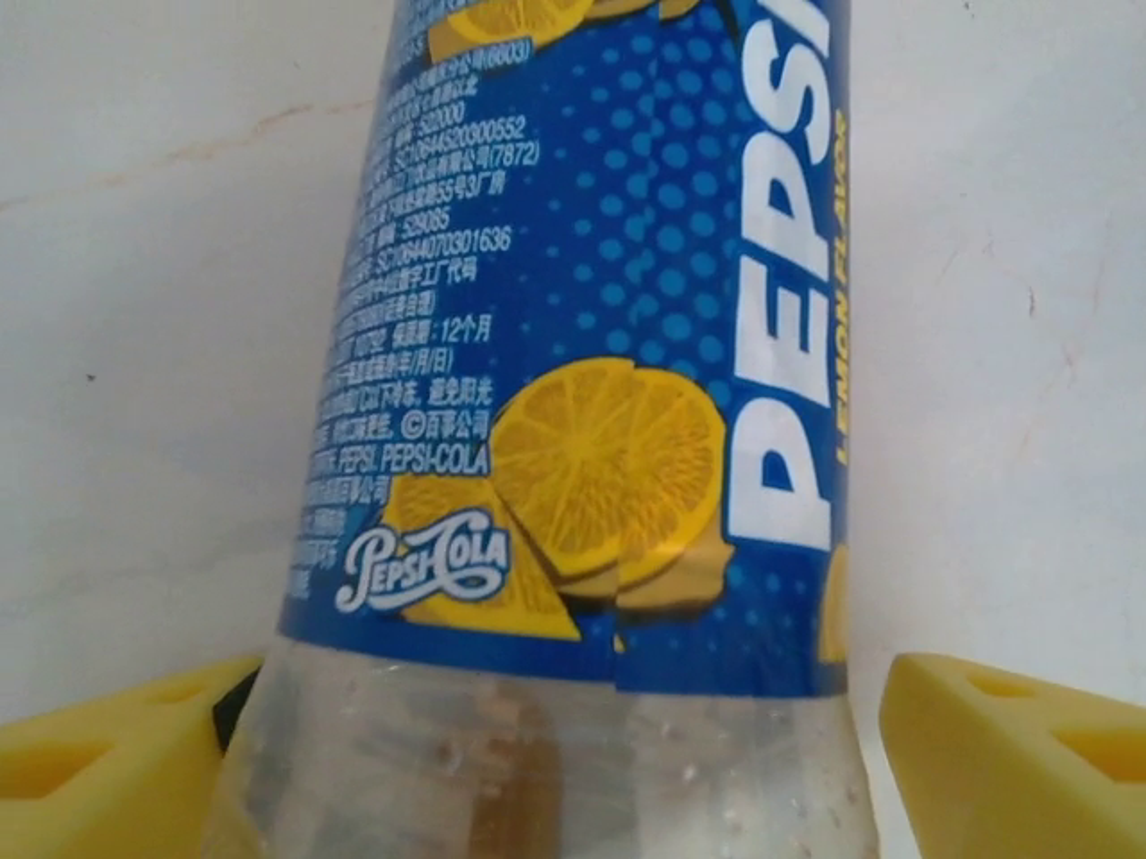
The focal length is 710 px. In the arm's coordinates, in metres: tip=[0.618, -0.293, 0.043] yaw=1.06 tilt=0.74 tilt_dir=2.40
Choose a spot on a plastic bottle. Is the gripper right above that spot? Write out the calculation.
Plastic bottle: at (593, 358)
Spot straight below the gripper: (585, 690)
Gap right in the picture ≈ -0.009 m
Gap up in the picture ≈ 0.028 m
Picture right, in the arm's axes = (cos(yaw), sin(yaw)) = (cos(1.06), sin(1.06)) = (0.489, 0.872)
Picture up, in the arm's axes = (-sin(yaw), cos(yaw)) = (-0.872, 0.489)
Move = gap right × picture right + gap up × picture up = -0.009 × (0.489, 0.872) + 0.028 × (-0.872, 0.489) = (-0.029, 0.006) m
New position = tip + move = (0.618, -0.293) + (-0.029, 0.006) = (0.589, -0.287) m
Length of the move = √((-0.029)² + 0.006²) = 0.030 m
Lined up (within 0.02 m)? 0.030 ≥ 0.02, so no
